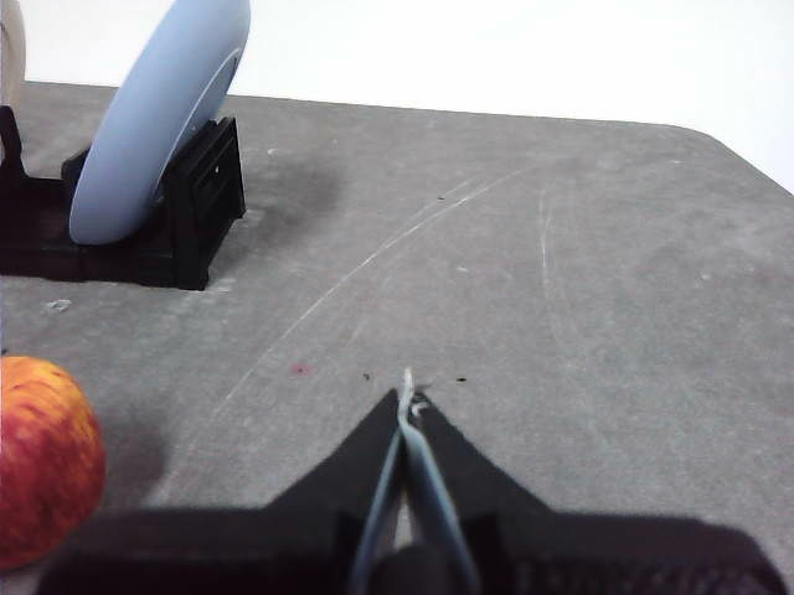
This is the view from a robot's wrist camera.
From the wrist cam's viewpoint, getting the tool on the apple at 51,436 means going down.
Moving straight along its axis, the tool tip reaches the level of the apple at 51,436 after 0.05 metres.
To be in line with the apple at 51,436, the fingertips should slide 0.12 metres to the left.
